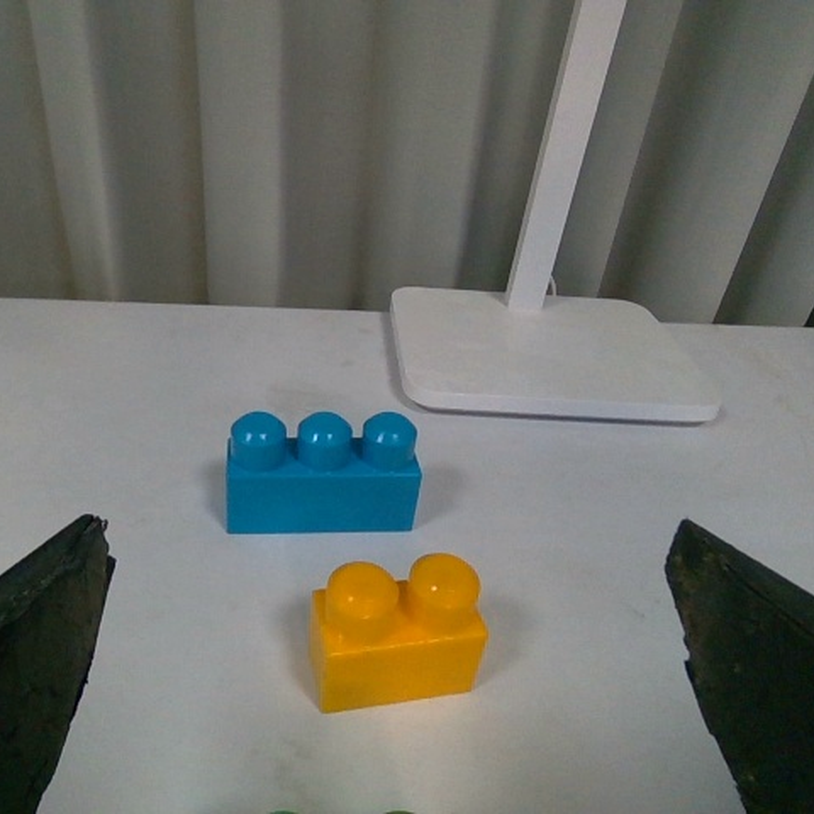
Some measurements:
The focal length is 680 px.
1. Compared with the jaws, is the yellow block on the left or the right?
right
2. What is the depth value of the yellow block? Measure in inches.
9.8
